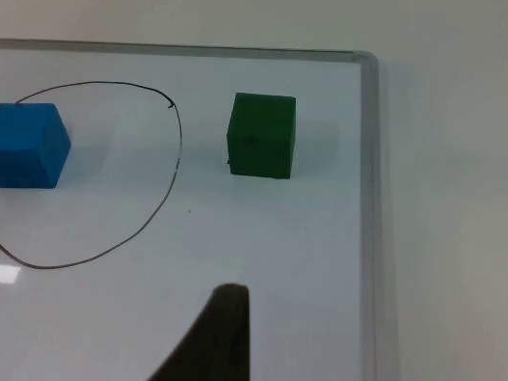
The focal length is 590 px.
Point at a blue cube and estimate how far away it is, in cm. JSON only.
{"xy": [22, 145], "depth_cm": 45.0}
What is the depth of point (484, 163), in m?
0.495
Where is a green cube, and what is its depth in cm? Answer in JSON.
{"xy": [261, 134], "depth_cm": 44.9}
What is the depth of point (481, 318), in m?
0.403
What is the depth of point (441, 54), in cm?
59.1
